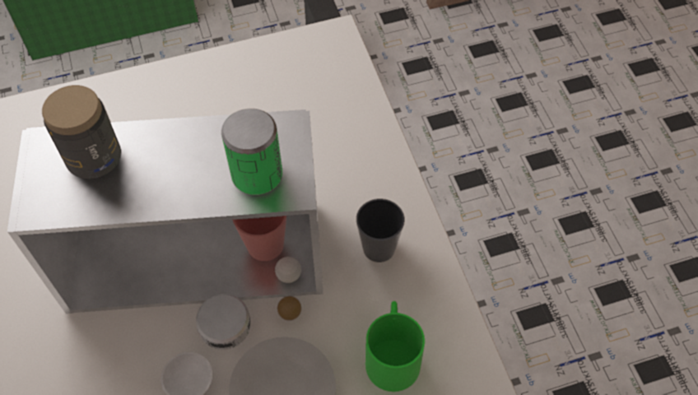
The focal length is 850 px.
(1) How much jaw opening does the jar at (81, 131) require, in feet?
Solution: 0.3 ft
(2) What length does the jar at (81, 131) have, in feet?
Solution: 0.4 ft
(3) Is the jar at (81, 131) nearer to the camera than the cup at (379, 225), or the other way round?
Solution: the jar
